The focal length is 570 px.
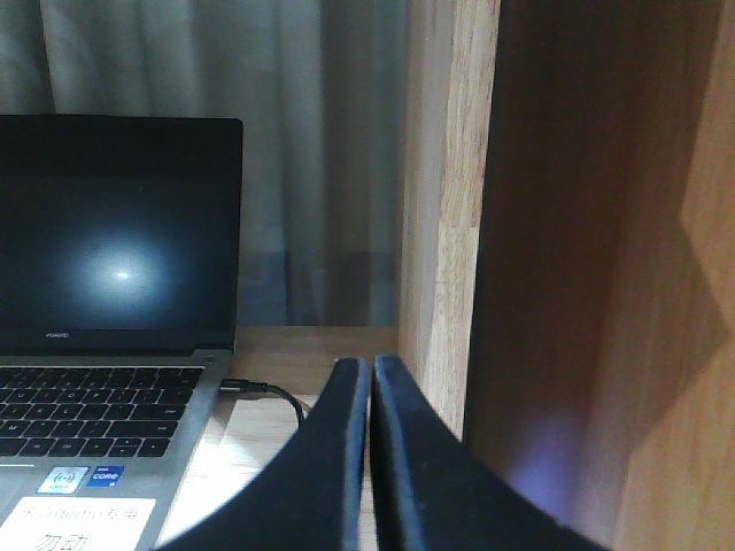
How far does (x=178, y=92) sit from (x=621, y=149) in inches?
16.62

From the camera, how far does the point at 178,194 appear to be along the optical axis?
518mm

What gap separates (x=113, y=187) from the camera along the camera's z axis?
1.689 ft

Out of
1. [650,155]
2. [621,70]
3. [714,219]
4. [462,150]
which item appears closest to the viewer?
[462,150]

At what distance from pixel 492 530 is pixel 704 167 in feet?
0.936

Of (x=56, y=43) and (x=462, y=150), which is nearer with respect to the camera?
(x=462, y=150)

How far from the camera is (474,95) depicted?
9.20 inches

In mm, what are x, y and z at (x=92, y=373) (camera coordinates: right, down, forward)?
(-225, 97, 471)

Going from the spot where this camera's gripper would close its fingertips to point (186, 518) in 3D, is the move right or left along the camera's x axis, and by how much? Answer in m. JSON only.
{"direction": "left", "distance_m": 0.108}

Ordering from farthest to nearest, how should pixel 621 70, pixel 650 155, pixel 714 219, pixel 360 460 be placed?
1. pixel 621 70
2. pixel 650 155
3. pixel 714 219
4. pixel 360 460

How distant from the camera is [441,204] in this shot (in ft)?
0.855

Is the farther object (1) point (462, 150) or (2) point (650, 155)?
(2) point (650, 155)

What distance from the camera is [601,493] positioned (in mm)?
427

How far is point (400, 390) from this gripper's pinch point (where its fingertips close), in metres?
0.022

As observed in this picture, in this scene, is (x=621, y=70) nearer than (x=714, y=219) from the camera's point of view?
No

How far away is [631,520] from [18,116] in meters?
0.588

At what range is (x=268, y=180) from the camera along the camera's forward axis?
60.9 centimetres

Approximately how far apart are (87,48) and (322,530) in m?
0.624

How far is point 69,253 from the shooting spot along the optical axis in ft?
1.666

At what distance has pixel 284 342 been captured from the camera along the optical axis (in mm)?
573

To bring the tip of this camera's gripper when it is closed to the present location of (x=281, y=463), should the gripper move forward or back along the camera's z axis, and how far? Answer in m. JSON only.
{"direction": "back", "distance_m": 0.043}

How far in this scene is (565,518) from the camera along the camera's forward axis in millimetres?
332

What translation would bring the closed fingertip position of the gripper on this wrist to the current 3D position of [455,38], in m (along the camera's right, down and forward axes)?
(0.036, -0.118, 0.110)

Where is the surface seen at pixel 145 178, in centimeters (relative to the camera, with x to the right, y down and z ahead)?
(-20.0, -7.0, 51.7)

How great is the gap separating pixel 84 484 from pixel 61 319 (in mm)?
201

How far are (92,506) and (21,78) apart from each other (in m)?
0.443

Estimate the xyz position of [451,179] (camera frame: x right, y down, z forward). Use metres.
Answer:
(0.037, -0.033, 0.247)
